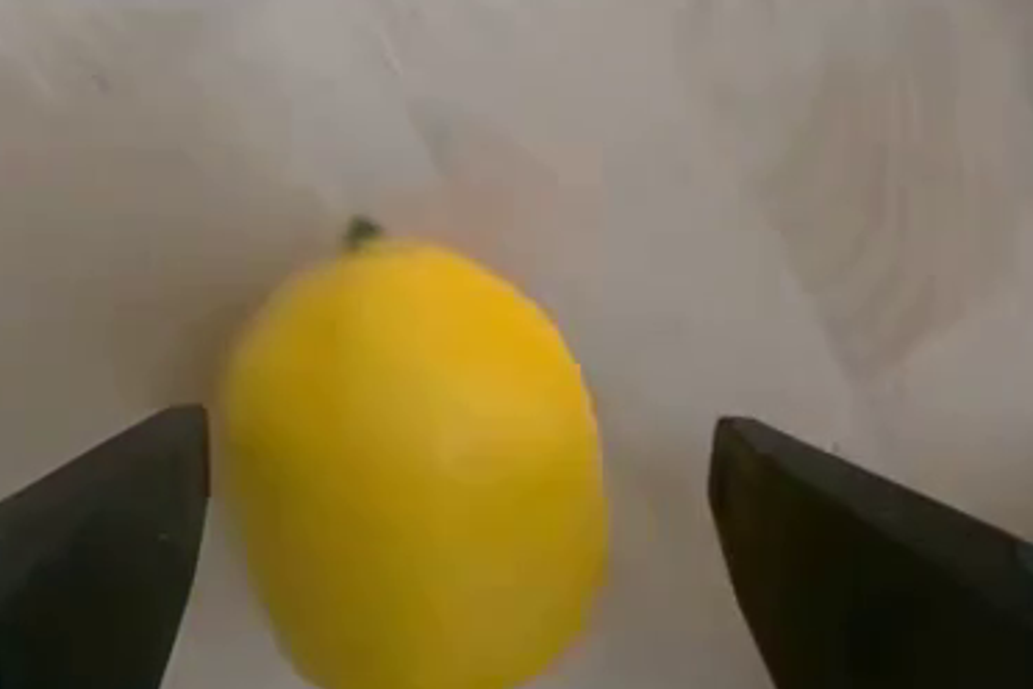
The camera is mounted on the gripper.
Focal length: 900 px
Please check if the lemon at (x=415, y=465)'s width goes beyond 4 in.
Answer:
nope
From this vantage point, how far off is the lemon at (x=415, y=465)? Answer in inches.
Answer:
about 4.5 in
